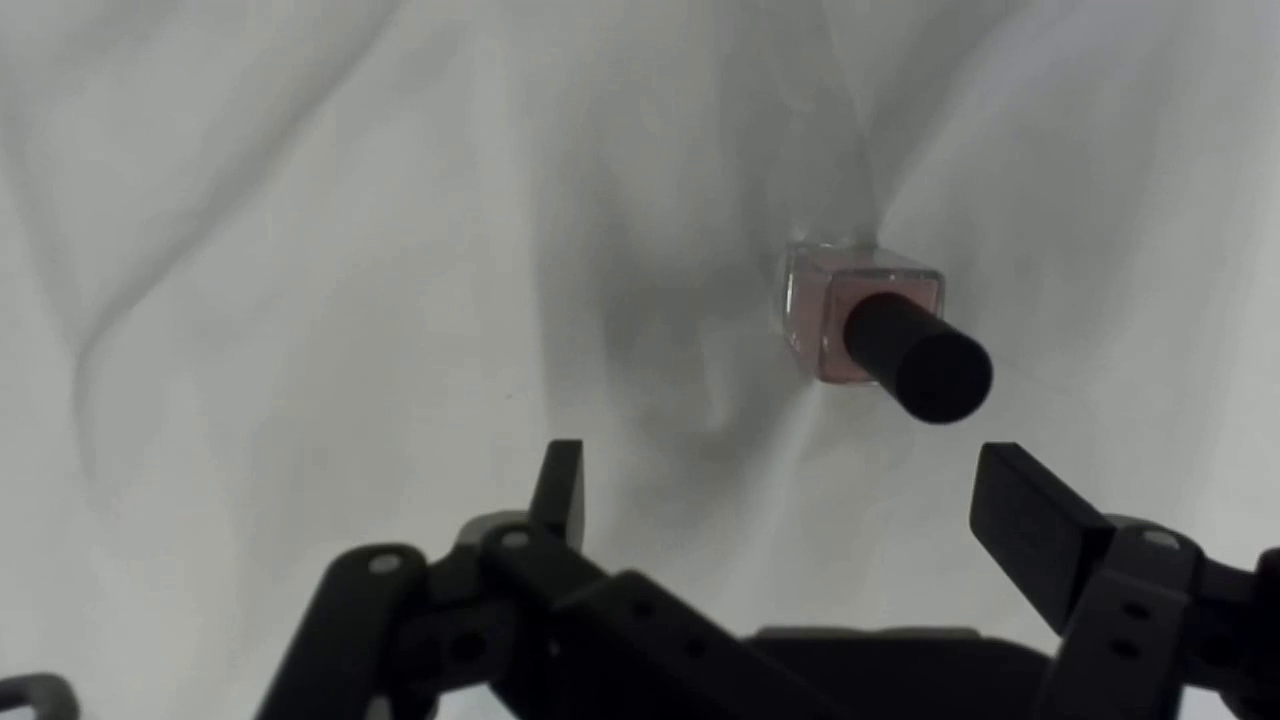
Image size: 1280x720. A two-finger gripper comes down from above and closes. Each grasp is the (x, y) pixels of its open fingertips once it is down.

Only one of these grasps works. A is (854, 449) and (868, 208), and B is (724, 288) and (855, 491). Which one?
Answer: A

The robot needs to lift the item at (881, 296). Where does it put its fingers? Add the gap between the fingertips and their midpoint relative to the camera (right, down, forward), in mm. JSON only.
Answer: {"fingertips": [[834, 411], [955, 268]], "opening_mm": 39, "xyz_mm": [54, -5, 158]}

